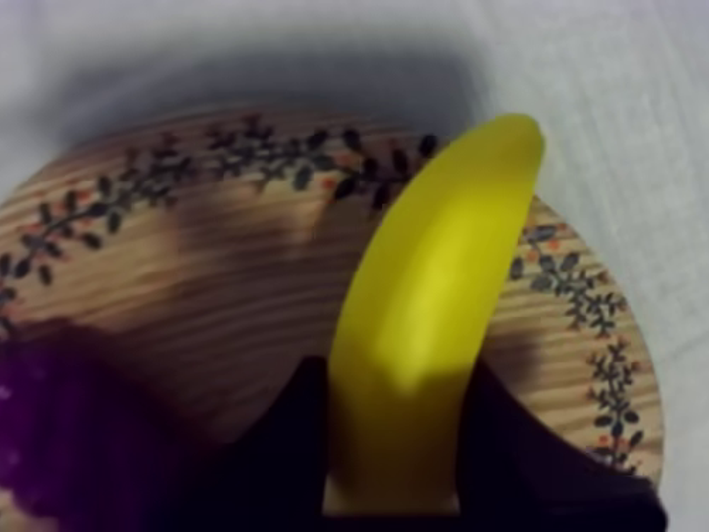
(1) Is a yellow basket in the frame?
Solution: no
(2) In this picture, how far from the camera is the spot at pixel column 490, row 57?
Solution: approx. 19.3 centimeters
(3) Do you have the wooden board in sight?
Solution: yes
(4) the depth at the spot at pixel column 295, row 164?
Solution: approx. 17.1 centimeters
